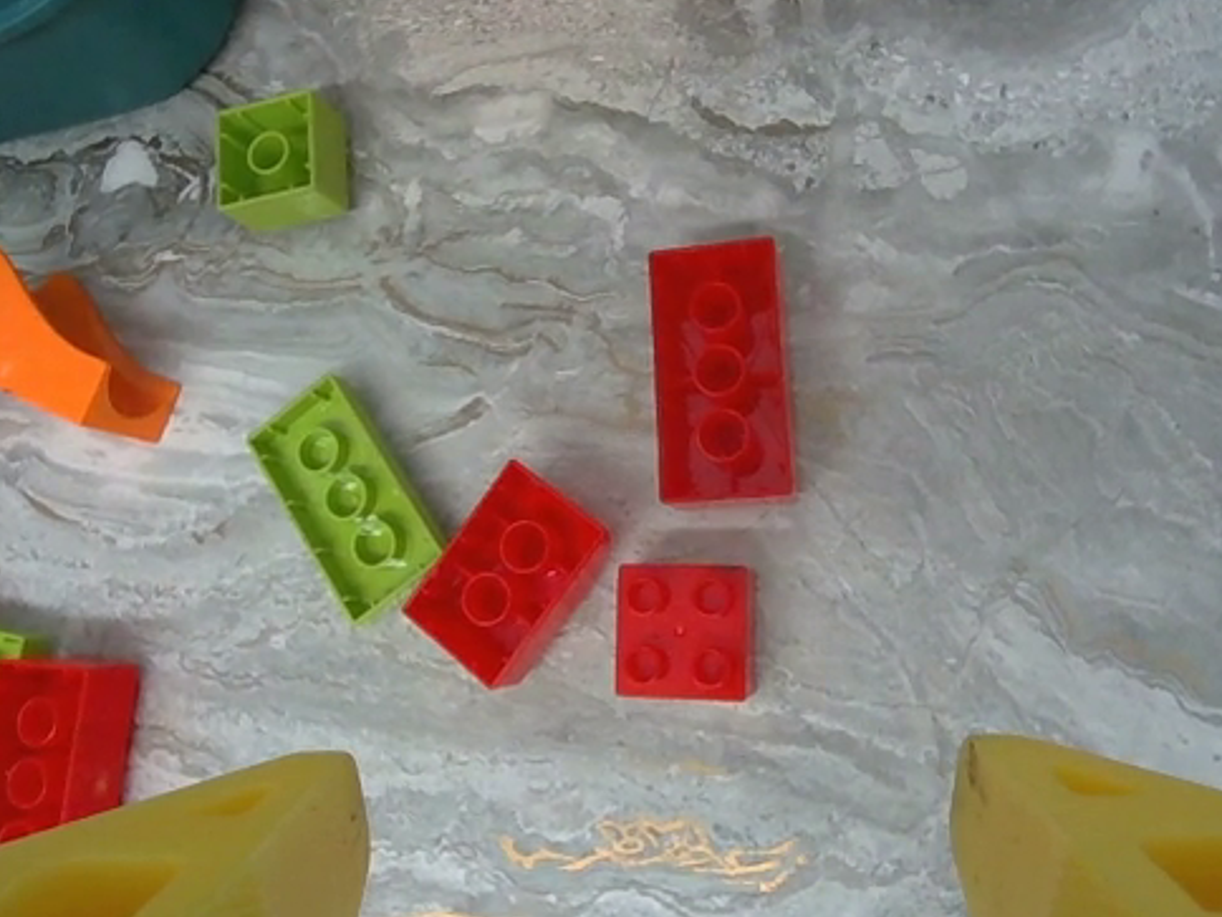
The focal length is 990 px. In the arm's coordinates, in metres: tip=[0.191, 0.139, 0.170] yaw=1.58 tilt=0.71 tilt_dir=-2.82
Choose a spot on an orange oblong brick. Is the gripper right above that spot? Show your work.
Orange oblong brick: at (41, 342)
Spot straight below the gripper: (820, 701)
Offset right in the image ≈ -0.208 m
Offset up in the image ≈ 0.100 m
Image right, in the arm's axes = (cos(yaw), sin(yaw)) = (cos(1.58), sin(1.58)) = (-0.009, 1.000)
Image up, in the arm's axes = (-sin(yaw), cos(yaw)) = (-1.000, -0.009)
Move = offset right · image right + offset up · image up = -0.208 · (-0.009, 1.000) + 0.100 · (-1.000, -0.009) = (-0.098, -0.209) m
New position = tip + move = (0.191, 0.139) + (-0.098, -0.209) = (0.093, -0.070) m
Length of the move = √((-0.098)² + (-0.209)²) = 0.231 m
Lined up (within 0.02 m)? 0.231 ≥ 0.02, so no
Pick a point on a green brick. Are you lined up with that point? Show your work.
Green brick: at (359, 516)
Spot straight below the gripper: (820, 701)
Offset right in the image ≈ -0.120 m
Offset up in the image ≈ 0.049 m
Image right, in the arm's axes = (cos(yaw), sin(yaw)) = (cos(1.58), sin(1.58)) = (-0.009, 1.000)
Image up, in the arm's axes = (-sin(yaw), cos(yaw)) = (-1.000, -0.009)
Move = offset right · image right + offset up · image up = -0.120 · (-0.009, 1.000) + 0.049 · (-1.000, -0.009) = (-0.048, -0.120) m
New position = tip + move = (0.191, 0.139) + (-0.048, -0.120) = (0.143, 0.019) m
Length of the move = √((-0.048)² + (-0.120)²) = 0.129 m
Lined up (within 0.02 m)? 0.129 ≥ 0.02, so no
